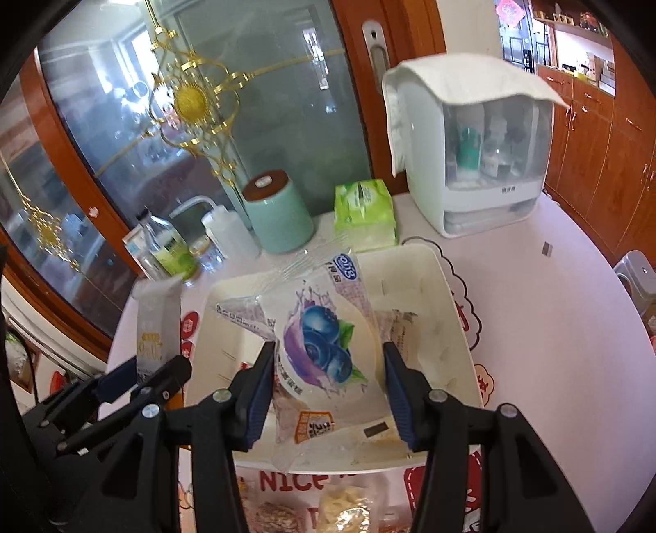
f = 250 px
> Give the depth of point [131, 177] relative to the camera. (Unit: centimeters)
38.7 centimeters.
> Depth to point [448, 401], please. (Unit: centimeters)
7.3 centimeters.
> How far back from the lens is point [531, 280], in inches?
12.2 inches.
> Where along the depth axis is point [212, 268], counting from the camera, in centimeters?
50.2 centimeters.
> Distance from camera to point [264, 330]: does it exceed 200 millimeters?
Nope.
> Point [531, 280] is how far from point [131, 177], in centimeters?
79.9 centimeters.
